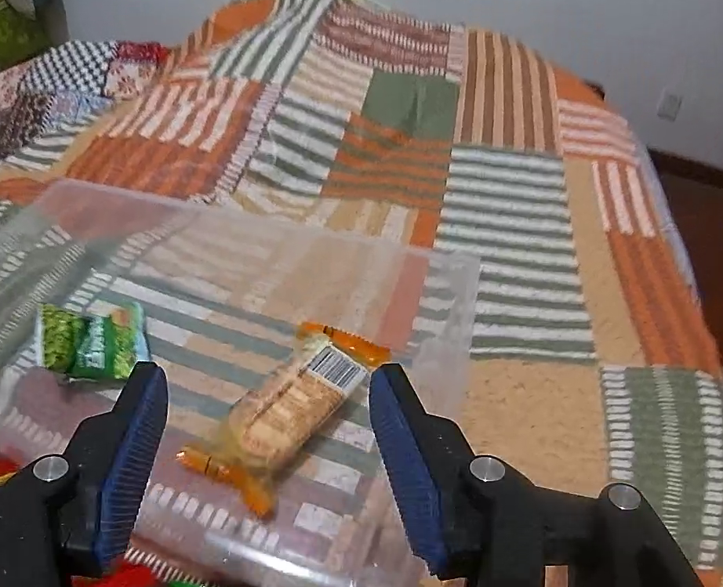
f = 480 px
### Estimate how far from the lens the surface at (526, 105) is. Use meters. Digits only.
0.518

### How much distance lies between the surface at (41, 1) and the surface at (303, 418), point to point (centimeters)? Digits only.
166.3

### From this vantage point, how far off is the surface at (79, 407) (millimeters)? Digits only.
226

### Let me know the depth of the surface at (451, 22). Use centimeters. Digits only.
126.6

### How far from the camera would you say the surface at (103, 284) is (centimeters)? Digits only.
29.0

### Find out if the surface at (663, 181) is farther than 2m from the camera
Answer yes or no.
no

